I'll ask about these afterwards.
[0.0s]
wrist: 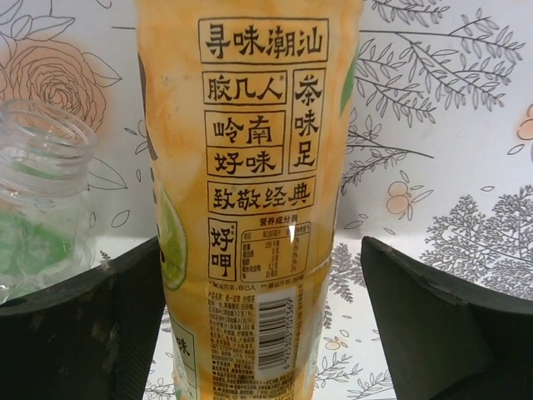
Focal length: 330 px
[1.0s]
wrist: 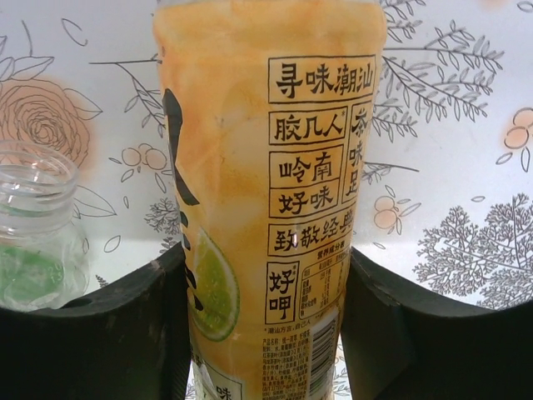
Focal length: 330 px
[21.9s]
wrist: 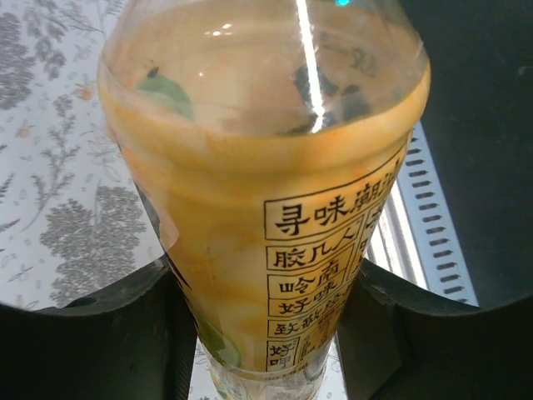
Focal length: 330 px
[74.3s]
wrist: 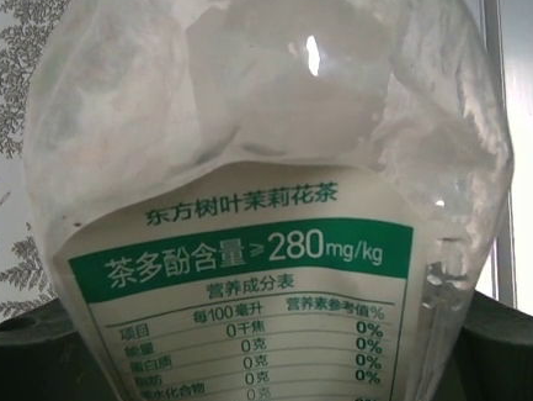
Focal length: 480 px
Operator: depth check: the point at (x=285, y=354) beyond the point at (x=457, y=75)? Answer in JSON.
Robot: {"estimate": false}
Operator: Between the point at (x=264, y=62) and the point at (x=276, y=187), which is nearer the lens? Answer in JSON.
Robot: {"estimate": "point at (x=276, y=187)"}
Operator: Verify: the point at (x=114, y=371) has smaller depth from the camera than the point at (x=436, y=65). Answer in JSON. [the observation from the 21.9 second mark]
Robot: {"estimate": true}
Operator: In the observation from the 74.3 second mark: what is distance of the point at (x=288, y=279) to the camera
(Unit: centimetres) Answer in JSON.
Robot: {"estimate_cm": 6}
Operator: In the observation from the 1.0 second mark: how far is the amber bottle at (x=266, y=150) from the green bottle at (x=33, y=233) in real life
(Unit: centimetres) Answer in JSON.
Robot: {"estimate_cm": 14}
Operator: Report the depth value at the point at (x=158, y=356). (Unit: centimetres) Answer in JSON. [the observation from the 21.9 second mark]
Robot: {"estimate_cm": 8}
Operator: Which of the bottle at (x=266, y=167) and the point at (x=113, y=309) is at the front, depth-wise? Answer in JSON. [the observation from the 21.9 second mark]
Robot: {"estimate": "bottle at (x=266, y=167)"}
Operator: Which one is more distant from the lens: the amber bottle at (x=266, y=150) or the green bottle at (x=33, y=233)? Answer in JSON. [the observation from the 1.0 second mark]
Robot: {"estimate": "green bottle"}
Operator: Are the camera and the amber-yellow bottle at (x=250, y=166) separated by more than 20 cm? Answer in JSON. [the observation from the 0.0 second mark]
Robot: {"estimate": false}
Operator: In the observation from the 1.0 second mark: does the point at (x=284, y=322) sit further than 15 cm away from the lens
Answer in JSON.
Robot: {"estimate": false}
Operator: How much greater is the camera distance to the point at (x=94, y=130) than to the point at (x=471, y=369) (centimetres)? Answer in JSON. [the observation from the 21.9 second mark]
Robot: {"estimate_cm": 26}
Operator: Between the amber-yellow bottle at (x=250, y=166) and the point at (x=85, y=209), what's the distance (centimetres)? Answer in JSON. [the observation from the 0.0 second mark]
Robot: {"estimate_cm": 11}
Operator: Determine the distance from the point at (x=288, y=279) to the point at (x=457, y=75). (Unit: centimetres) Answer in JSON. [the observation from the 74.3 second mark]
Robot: {"estimate_cm": 20}
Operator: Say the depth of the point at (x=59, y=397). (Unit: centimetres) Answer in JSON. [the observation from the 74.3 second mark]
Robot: {"estimate_cm": 6}
